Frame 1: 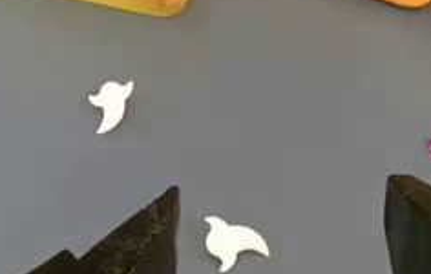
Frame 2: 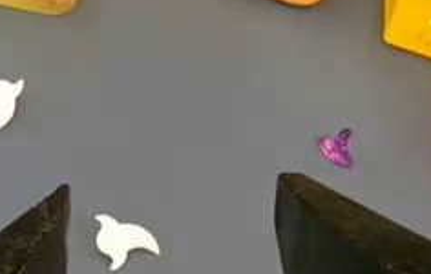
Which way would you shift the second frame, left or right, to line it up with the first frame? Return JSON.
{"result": "right"}
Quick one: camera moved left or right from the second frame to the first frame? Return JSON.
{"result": "left"}
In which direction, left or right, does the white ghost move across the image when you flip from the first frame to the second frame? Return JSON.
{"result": "left"}
